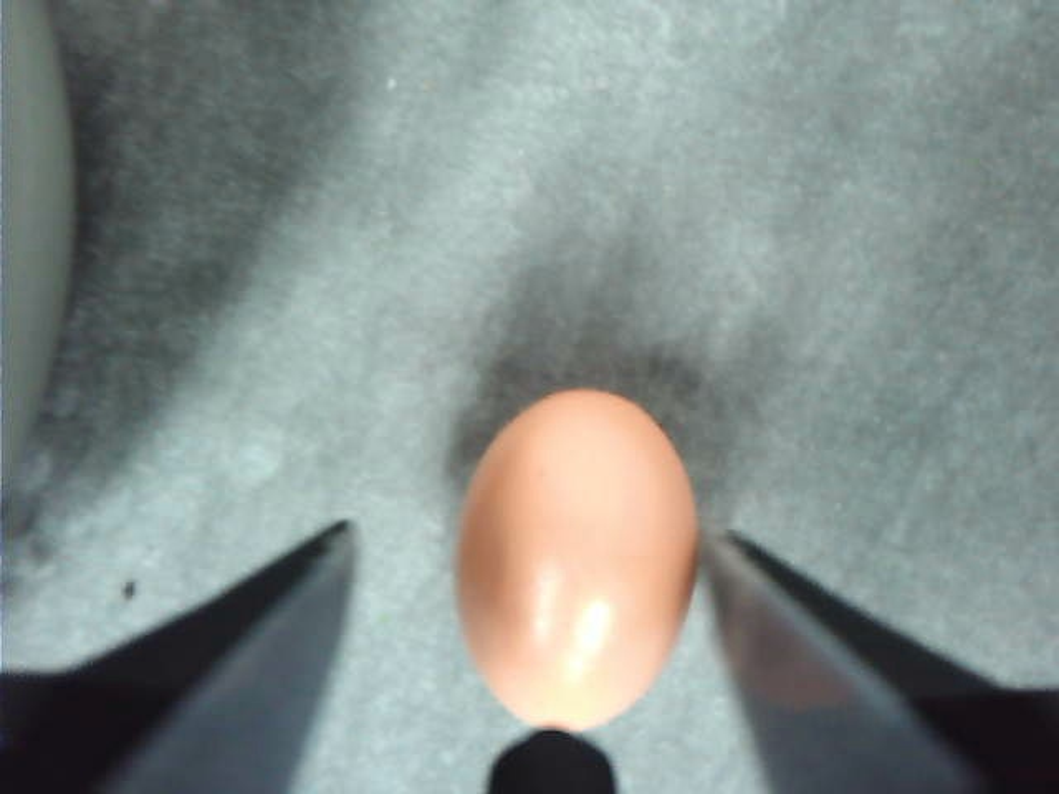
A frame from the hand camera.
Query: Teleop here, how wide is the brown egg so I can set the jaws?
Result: 0.040 metres.
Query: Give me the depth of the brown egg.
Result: 0.119 metres.
